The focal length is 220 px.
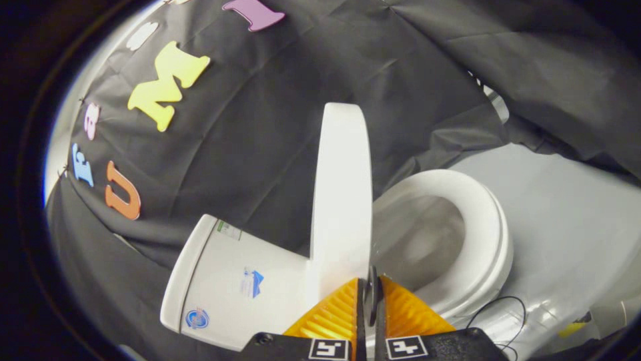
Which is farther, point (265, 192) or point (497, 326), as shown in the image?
point (265, 192)

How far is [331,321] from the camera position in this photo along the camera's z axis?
0.08 meters

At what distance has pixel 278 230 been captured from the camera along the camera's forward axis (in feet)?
3.72

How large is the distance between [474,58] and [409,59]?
323 millimetres

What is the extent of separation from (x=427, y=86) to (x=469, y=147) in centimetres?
41.4

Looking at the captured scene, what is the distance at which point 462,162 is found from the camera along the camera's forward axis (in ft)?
3.01

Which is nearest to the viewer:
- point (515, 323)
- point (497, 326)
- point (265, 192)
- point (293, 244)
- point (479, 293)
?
point (479, 293)

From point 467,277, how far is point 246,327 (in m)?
0.40

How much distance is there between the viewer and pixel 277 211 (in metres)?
1.08

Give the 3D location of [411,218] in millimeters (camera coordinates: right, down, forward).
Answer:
(191, 92, 419)

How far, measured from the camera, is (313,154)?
3.224ft

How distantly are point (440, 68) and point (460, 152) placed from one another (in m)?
0.51

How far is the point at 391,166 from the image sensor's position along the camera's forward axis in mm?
1046

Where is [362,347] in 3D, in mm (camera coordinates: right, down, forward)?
(12, 80, 61)

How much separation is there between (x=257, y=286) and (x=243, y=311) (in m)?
0.09

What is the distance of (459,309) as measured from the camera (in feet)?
0.67

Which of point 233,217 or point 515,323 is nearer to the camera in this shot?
point 515,323

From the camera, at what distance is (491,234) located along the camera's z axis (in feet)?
0.73

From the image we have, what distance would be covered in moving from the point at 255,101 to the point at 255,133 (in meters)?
0.16

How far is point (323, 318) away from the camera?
0.09m

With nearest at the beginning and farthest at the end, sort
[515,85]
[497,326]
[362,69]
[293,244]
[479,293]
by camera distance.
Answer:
[479,293]
[497,326]
[515,85]
[362,69]
[293,244]

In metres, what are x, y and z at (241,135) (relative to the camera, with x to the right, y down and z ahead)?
(-0.352, -0.222, 0.871)
